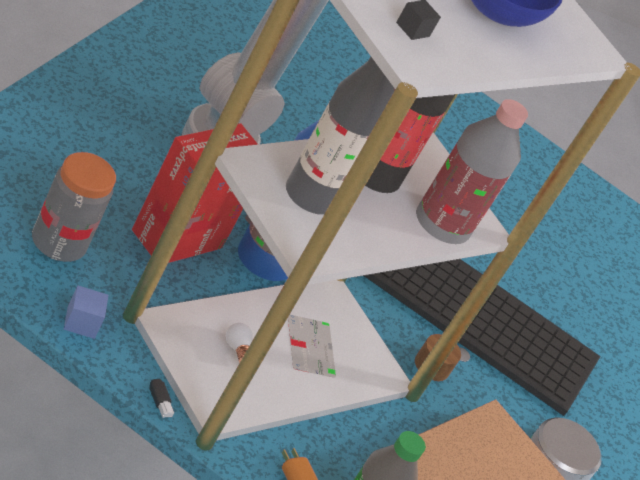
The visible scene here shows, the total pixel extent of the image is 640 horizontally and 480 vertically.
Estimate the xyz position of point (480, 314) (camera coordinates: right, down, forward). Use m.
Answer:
(0.203, 0.094, 2.248)

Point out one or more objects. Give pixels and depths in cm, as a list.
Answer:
- cube [86, 312]: 195.1 cm
- bottle [473, 175]: 183.9 cm

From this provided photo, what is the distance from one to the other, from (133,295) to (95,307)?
0.053 meters

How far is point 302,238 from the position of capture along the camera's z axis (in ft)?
5.943

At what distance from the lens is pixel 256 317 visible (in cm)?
208.9

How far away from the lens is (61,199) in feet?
6.492

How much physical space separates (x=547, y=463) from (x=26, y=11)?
194.1 centimetres

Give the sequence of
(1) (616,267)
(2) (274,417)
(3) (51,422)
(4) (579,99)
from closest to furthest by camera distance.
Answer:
(2) (274,417) < (1) (616,267) < (3) (51,422) < (4) (579,99)

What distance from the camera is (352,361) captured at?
2102 mm

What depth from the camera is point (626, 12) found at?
458.1cm

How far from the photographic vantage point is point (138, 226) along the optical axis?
2113mm

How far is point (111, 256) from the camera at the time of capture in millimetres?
2080

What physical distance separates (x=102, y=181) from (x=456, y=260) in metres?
0.538

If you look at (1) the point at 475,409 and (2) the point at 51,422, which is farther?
(2) the point at 51,422

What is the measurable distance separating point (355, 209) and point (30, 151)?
47.9cm

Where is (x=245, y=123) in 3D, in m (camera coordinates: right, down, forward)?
(-0.093, -0.145, 2.212)

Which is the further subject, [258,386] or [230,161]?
[258,386]

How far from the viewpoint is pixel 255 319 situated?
2086 mm
